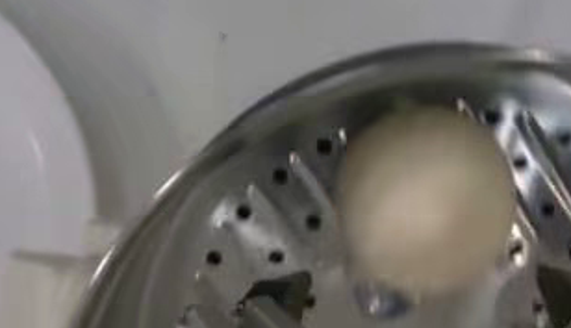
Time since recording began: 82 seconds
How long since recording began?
It has been 82 seconds since recording began.
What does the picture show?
A blurry, pale round object that looks like a bun or dough ball is over a shiny metal tray with holes.
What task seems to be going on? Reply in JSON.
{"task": "handling a pale bun-like object at a perforated metal tray"}
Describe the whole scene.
A round, shiny metal tray with small holes and raised ridges sits on a white surface. A smooth, pale, round object that looks like a bun is over it. Part of a white curved object shows at the left edge.
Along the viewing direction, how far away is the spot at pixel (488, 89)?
24.6 centimetres
